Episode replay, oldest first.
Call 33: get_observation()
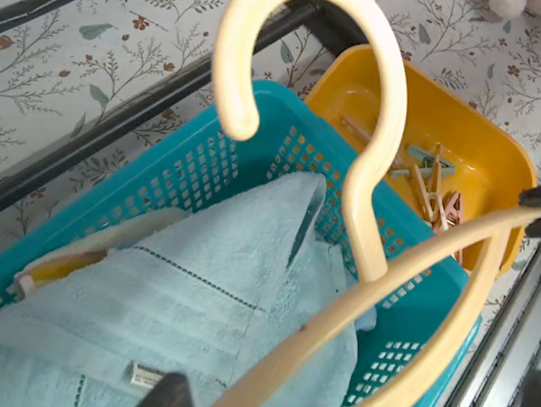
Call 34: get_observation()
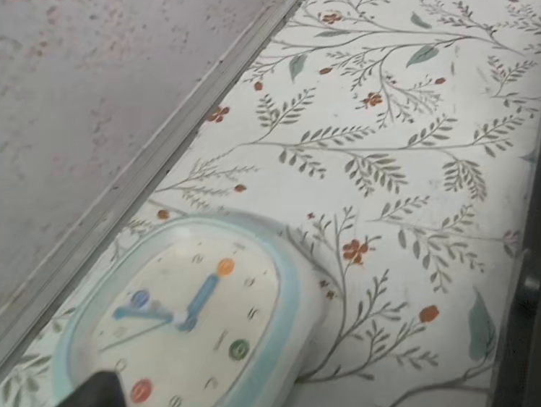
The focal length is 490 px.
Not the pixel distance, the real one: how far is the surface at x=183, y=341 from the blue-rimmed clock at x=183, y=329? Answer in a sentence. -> The distance from the surface at x=183, y=341 to the blue-rimmed clock at x=183, y=329 is 0.5 centimetres.
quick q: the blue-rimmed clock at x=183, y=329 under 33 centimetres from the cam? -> Yep.
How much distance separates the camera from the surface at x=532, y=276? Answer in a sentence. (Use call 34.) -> In camera coordinates, the surface at x=532, y=276 has a depth of 17.4 centimetres.
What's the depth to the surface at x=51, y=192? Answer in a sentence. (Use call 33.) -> The camera is separated from the surface at x=51, y=192 by 46.7 centimetres.
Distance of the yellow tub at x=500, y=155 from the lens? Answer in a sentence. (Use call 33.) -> The yellow tub at x=500, y=155 lies at roughly 49.0 centimetres from the camera.
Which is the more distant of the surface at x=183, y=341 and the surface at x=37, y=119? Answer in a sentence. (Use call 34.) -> As for the surface at x=183, y=341 and the surface at x=37, y=119, the farther away is the surface at x=37, y=119.
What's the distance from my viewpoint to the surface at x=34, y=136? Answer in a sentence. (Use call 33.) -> Looking through the camera, the surface at x=34, y=136 is about 48.1 centimetres away.
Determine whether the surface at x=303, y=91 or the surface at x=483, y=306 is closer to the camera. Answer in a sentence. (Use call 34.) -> The surface at x=303, y=91 and the surface at x=483, y=306 differ in depth, and the closer of them is the surface at x=483, y=306.
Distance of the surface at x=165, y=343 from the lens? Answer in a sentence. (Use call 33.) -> The camera's distance to the surface at x=165, y=343 comes out to 32.5 centimetres.
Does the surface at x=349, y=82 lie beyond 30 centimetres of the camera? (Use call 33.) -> Yep.
